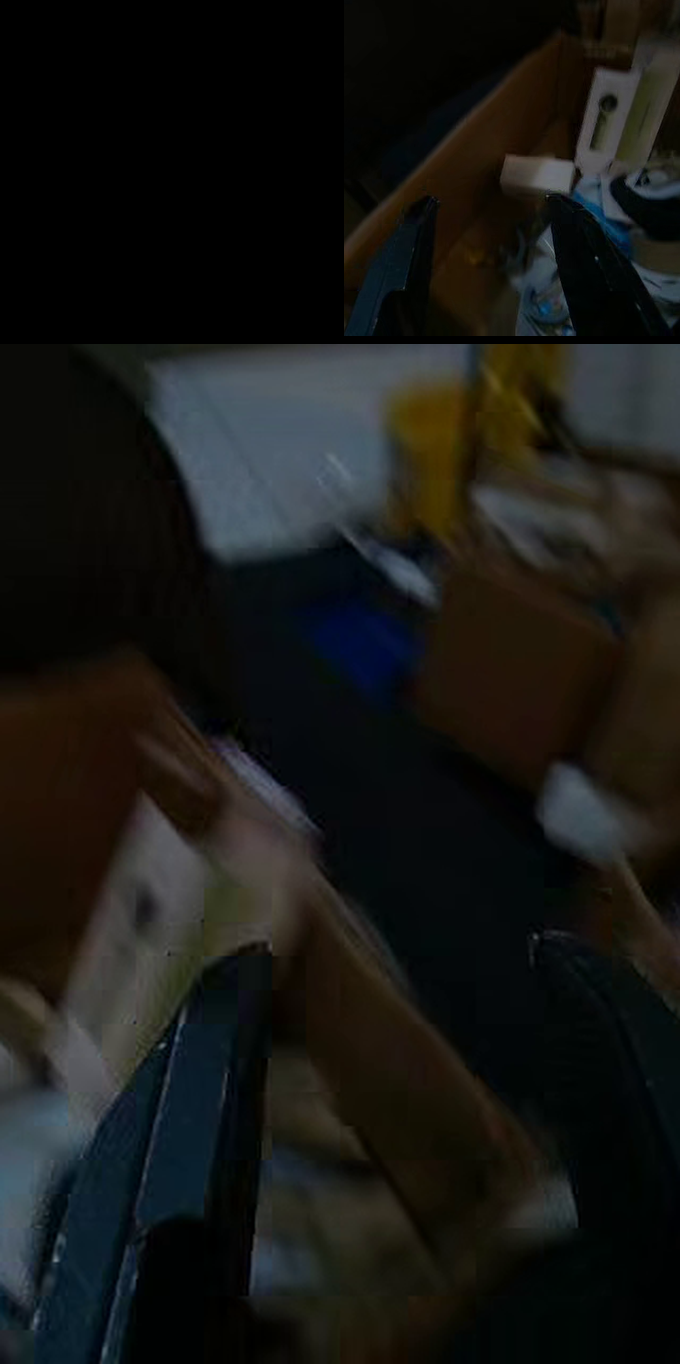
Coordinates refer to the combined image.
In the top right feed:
1. Tell me the width of the white carton seen at 538,175 in the real world.
Roughly 5.1cm.
2. Can you estimate how long the white carton seen at 538,175 is?
Roughly 9.2cm.
3. In this picture, how far from the camera is the white carton seen at 538,175?
Roughly 36.3cm.
